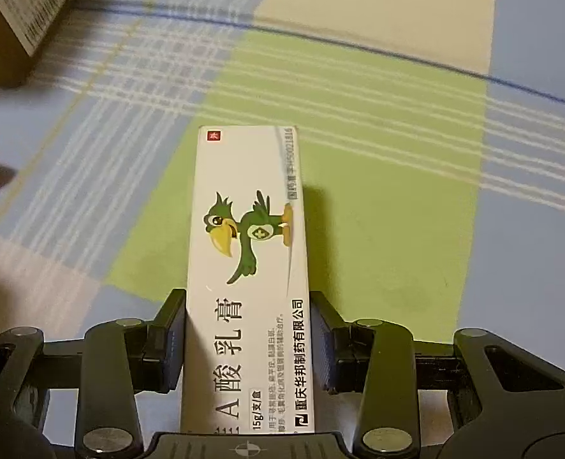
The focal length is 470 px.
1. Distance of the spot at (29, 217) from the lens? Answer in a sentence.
From the lens, the spot at (29, 217) is about 219 mm away.
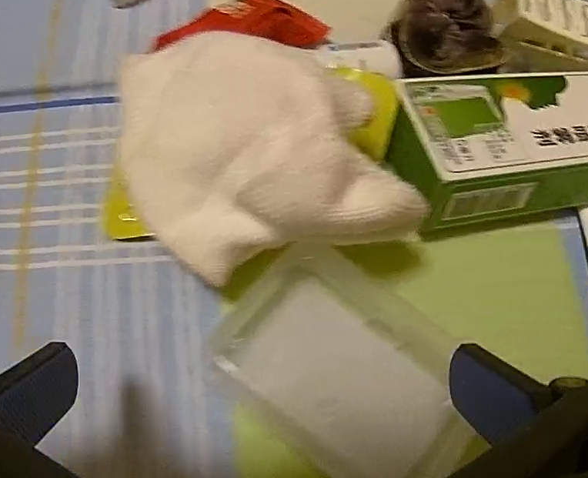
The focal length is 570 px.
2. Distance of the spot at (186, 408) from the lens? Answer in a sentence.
From the lens, the spot at (186, 408) is about 194 mm away.
